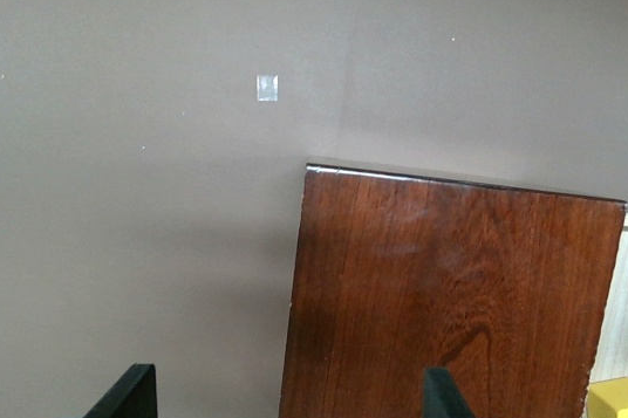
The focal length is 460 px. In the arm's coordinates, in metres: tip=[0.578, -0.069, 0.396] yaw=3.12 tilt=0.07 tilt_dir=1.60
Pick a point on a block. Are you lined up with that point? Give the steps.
Block: pixel (626, 412)
Spot straight below the gripper: (304, 247)
Gap right in the picture ~ 0.299 m
Gap up in the picture ~ -0.181 m
Picture right, in the arm's axes = (cos(yaw), sin(yaw)) = (cos(3.12), sin(3.12)) = (-1.000, 0.022)
Picture up, in the arm's axes = (-sin(yaw), cos(yaw)) = (-0.022, -1.000)
Move = gap right * picture right + gap up * picture up = 0.299 * (-1.000, 0.022) + (-0.181) * (-0.022, -1.000) = (-0.295, 0.188) m
Goal = tip + move = (0.578, -0.069) + (-0.295, 0.188) = (0.283, 0.119) m
Distance to move = sqrt((-0.295)**2 + 0.188**2) = 0.350 m
Lined up (within 0.02 m)? 0.350 >= 0.02, so no
